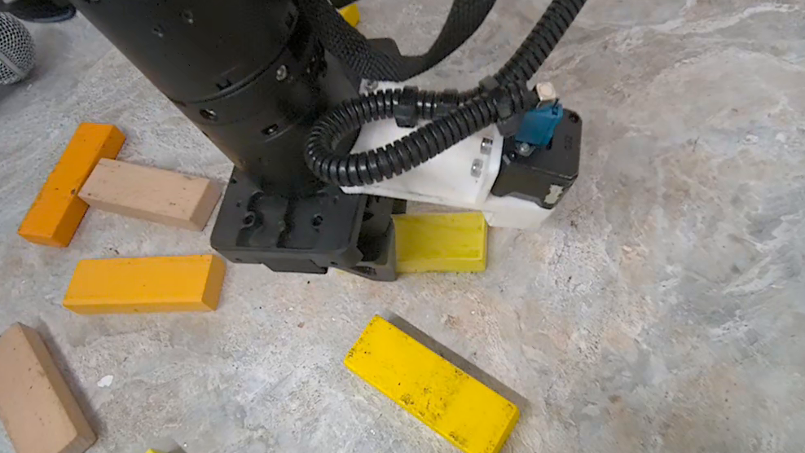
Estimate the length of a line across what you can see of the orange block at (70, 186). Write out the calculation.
Actual size: about 8.9 cm
Edges: (39, 244), (104, 124)
Apparent size = sqrt((104 - 39)^2 + (244 - 124)^2) = 136 px
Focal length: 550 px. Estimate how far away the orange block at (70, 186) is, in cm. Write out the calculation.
Depth = focal length * actual size / apparent size = 550 * 8.9 / 136 = 36.0 cm
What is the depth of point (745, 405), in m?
0.265
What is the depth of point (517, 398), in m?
0.283
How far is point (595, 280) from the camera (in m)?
0.304
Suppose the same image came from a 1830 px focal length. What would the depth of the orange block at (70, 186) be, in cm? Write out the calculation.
Depth = focal length * actual size / apparent size = 1830 * 8.9 / 136 = 119.8 cm
